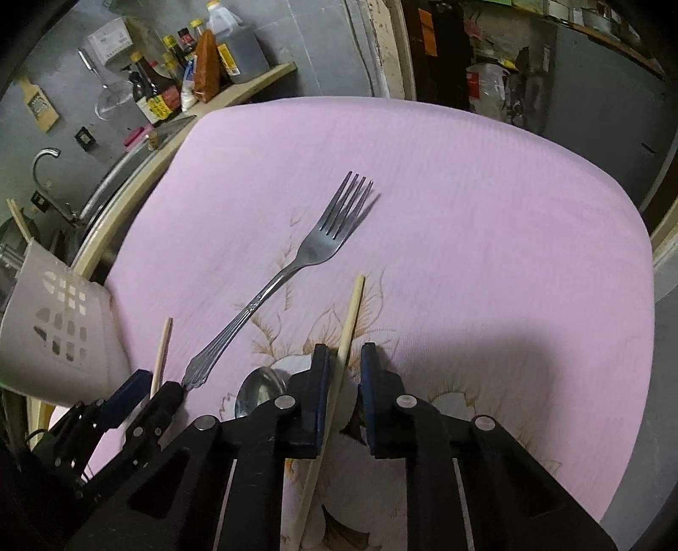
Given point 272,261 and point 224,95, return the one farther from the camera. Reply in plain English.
Of the pair point 272,261 and point 224,95, the one farther out is point 224,95.
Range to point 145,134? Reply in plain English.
Point 145,134 appears at a camera distance of 53.9cm.
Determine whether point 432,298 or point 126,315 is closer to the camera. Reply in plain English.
Of point 432,298 and point 126,315, the lower depth value goes to point 432,298.
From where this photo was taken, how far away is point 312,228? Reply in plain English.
The camera is separated from point 312,228 by 16.5cm.
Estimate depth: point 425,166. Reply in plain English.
In camera coordinates, point 425,166 has a depth of 15.5cm.
